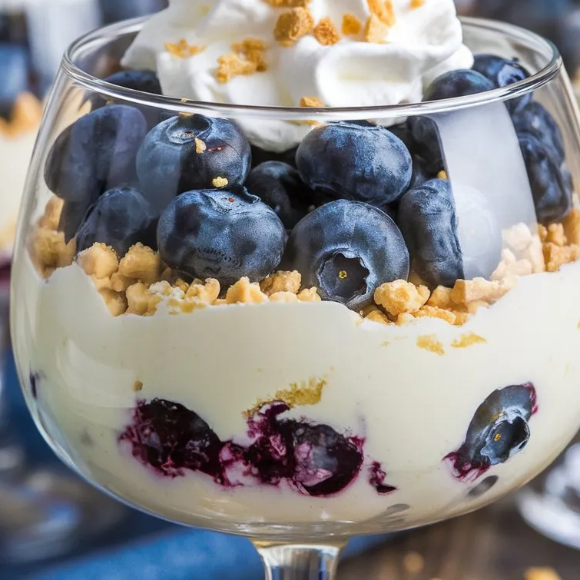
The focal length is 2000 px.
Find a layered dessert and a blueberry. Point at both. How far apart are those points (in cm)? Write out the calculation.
Layered dessert: at (309, 248), depth ≈ 28.0 cm
Blueberry: at (220, 236), depth ≈ 27.9 cm
Offset across the image ≈ 1.3 cm
Depth offset = 28.0 - 27.9 = 0.1 cm
Distance = sqrt(offset across the image^2 + depth offset^2) = sqrt(1.3^2 + 0.1^2) = 1.3 cm
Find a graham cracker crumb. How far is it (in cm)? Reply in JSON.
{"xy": [401, 296], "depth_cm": 28.1}
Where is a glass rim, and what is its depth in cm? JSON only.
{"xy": [311, 114], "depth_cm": 27.9}
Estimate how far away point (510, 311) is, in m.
0.291
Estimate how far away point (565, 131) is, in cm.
31.4
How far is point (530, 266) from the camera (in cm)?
29.5
